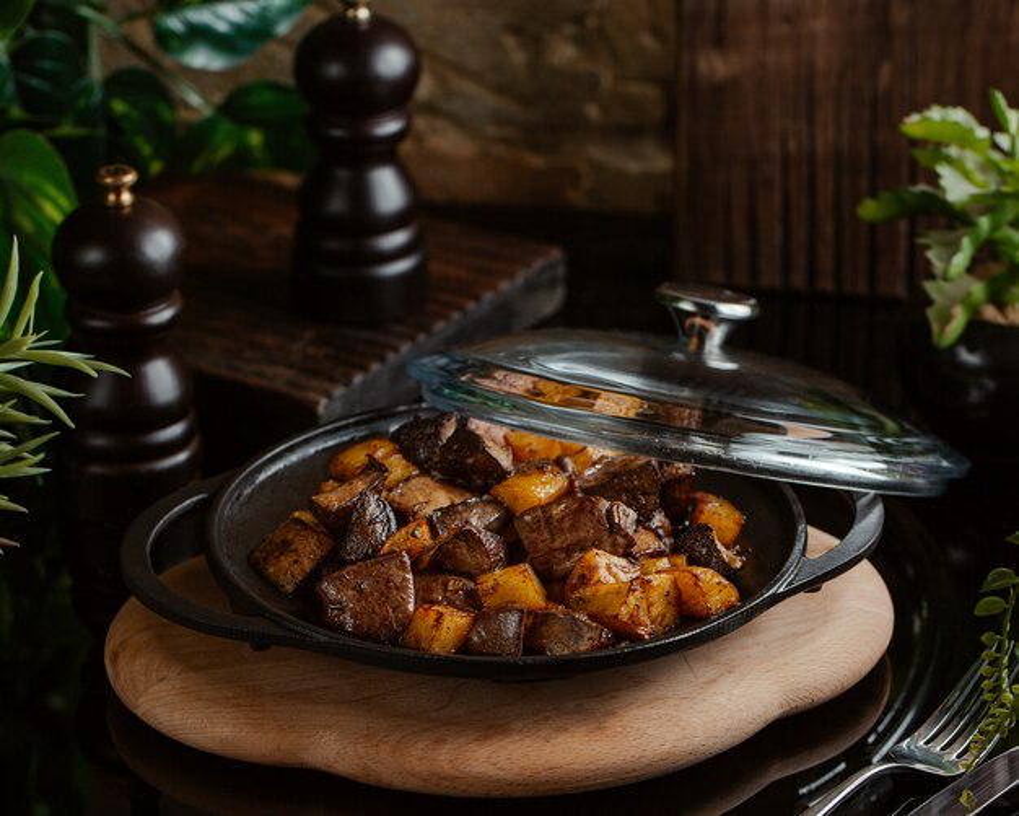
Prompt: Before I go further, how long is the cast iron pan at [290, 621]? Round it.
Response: 12 inches

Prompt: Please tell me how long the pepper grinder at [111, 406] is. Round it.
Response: 8 inches

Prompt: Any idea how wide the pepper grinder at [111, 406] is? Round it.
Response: 2 inches

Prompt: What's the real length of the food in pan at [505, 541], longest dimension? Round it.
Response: 8 inches

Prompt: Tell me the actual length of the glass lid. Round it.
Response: 9 inches

